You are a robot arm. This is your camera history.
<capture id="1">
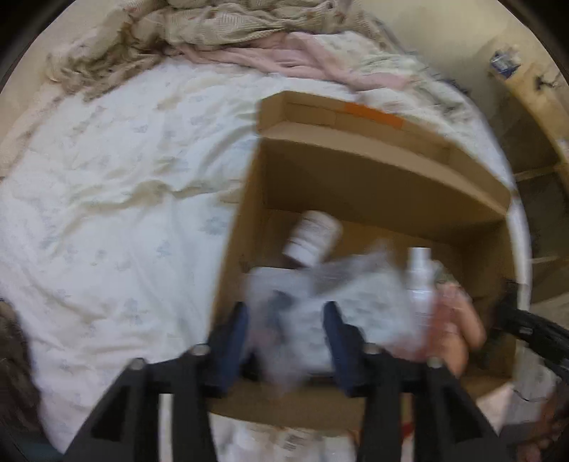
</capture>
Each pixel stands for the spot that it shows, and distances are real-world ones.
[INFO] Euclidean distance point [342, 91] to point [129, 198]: 15.9 in
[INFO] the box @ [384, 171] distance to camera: 6.1 in
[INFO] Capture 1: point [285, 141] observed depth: 5.8 in
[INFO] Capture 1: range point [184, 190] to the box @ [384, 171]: 8.5 in
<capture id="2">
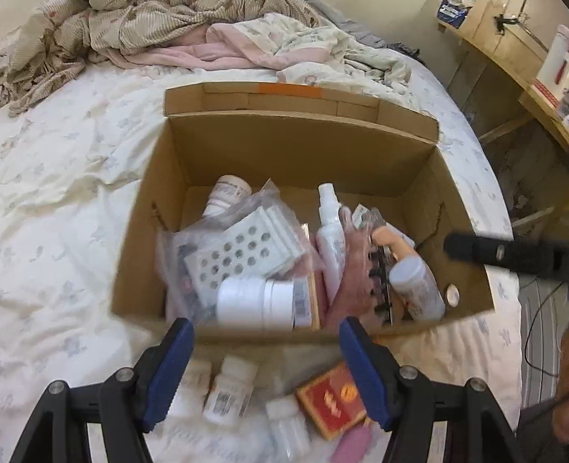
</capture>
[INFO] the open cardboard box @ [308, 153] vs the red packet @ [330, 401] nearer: the red packet
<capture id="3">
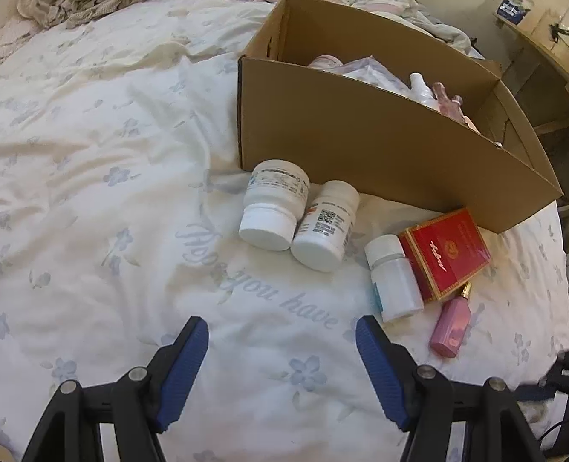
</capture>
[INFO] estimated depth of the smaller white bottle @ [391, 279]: 6.0 in
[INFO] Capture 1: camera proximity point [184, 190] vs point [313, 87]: point [184, 190]
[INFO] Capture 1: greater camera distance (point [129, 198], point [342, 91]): point [342, 91]
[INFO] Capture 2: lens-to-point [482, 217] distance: 12.9 in
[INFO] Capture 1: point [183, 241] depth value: 8.4 in
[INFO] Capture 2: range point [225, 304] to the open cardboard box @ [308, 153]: 6.7 in
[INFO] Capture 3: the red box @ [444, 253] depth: 6.5 in
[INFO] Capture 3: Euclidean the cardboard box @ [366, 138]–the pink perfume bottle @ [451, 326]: 5.5 in
